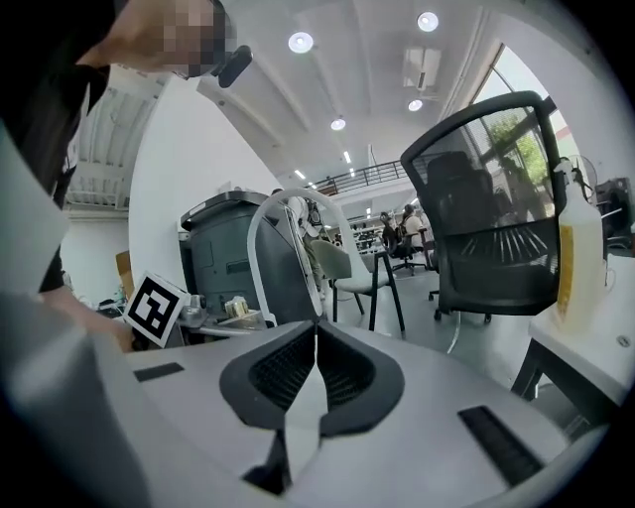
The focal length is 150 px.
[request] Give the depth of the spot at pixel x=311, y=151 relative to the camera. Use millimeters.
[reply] about 5797 mm
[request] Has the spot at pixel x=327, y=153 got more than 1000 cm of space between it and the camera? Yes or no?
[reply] no
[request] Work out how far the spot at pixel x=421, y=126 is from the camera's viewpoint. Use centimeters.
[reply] about 415.9 cm
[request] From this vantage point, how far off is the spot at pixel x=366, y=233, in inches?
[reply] about 232.1 in
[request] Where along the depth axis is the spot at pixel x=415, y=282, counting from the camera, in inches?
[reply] about 74.1 in
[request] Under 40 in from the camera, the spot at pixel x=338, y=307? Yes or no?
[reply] no
